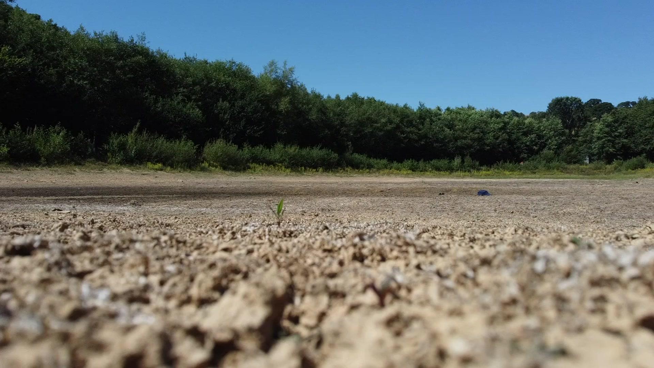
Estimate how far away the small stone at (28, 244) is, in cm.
273.6
